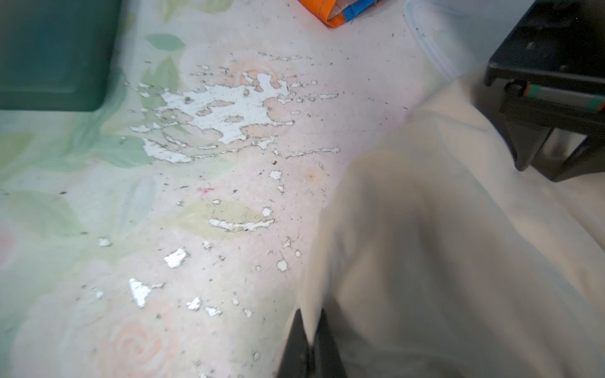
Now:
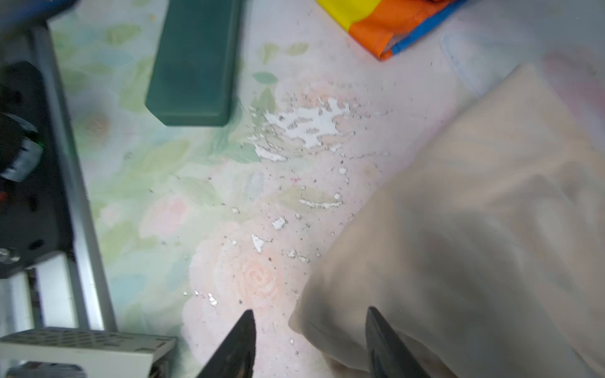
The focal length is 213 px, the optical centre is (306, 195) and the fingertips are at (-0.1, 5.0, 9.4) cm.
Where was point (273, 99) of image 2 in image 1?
[176, 72]
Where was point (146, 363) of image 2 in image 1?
out of view
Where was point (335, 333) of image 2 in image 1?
out of view
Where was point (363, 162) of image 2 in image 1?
[305, 162]
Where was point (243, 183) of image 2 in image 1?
[120, 198]
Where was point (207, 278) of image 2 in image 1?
[47, 359]
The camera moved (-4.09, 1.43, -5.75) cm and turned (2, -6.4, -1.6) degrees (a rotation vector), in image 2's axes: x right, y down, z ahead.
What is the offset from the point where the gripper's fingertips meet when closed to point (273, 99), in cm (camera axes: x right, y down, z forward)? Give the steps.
Match in image 1: (176, 72)
Lens distortion: small
Corrected for the turn = (176, 72) rotated by (-2, 6.4, 1.6) degrees = (212, 85)
Parallax in x = 212 − 273 = -61 px
Pixels from centre = 212 − 306 = -94 px
Depth = (focal length × move right − pixels from centre × move ahead) / parallax = (213 × (-4.09) − (-94) × (-5.75)) / (-61) = (-871.17 − 540.5) / (-61) = -1411.67 / (-61) = 23.1 cm
Right of the camera ≈ -3.6 cm
Down from the camera ≈ -9.8 cm
From the fingertips = (right, down, depth) − fingertips = (-3.6, -9.8, 23.1) − (-0.1, 5.0, 9.4) = (-3.5, -14.8, 13.7) cm
Would the fingertips close on that exact spot? no
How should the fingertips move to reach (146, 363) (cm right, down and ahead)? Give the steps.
Match in image 1: out of view, so can't triangulate
Depth ≈ 13.6 cm
Right of the camera ≈ -10.3 cm
Down from the camera ≈ 10.1 cm
From the fingertips = (right, down, depth) − fingertips = (-10.3, 10.1, 13.6) − (-0.1, 5.0, 9.4) = (-10.2, 5.1, 4.2) cm
Would the fingertips close on that exact spot? no
